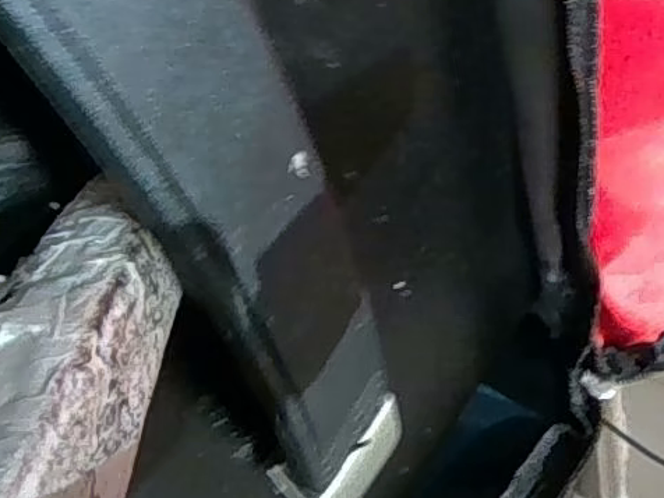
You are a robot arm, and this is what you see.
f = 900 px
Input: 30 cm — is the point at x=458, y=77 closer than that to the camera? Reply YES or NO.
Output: YES.
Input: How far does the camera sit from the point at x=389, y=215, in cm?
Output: Approximately 17 cm.
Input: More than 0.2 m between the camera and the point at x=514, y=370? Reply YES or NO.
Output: YES.
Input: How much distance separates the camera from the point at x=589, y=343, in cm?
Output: Approximately 26 cm.
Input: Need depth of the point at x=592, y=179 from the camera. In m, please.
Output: Approximately 0.21 m.
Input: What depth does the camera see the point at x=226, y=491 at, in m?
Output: Approximately 0.16 m.
